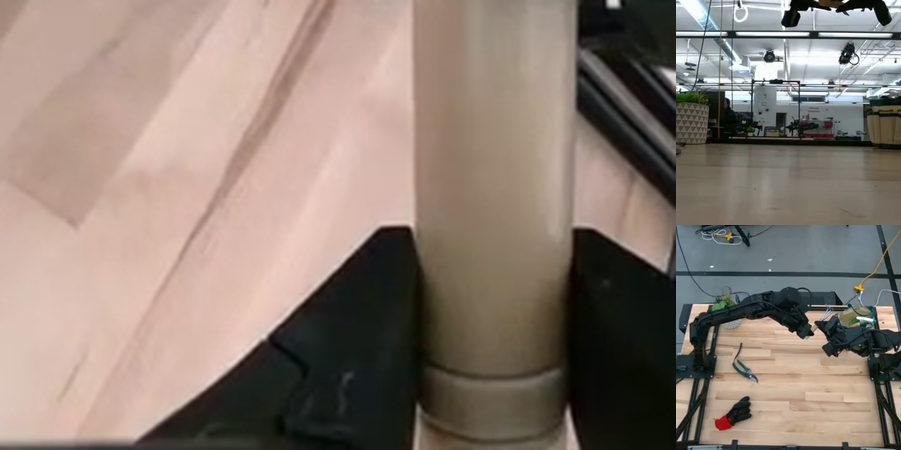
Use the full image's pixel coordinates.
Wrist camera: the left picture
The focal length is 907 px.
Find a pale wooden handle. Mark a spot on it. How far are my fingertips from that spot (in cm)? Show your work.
Where the fingertips would meet: pixel (493, 278), depth: about 11.0 cm
Pale wooden handle: pixel (492, 29), depth: about 8.8 cm
Ahead = object depth - fingertip depth = 8.8 - 11.0 = -2.2 cm
Right of the fingertips: about -0.2 cm
Down from the fingertips: about -2.8 cm
Total distance = sqrt(ahead^2 + right^2 + down^2) = sqrt((-2.2)^2 + (-0.2)^2 + (-2.8)^2) = 3.6 cm
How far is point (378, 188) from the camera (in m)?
0.51
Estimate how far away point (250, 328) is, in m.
0.44
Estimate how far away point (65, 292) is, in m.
0.39
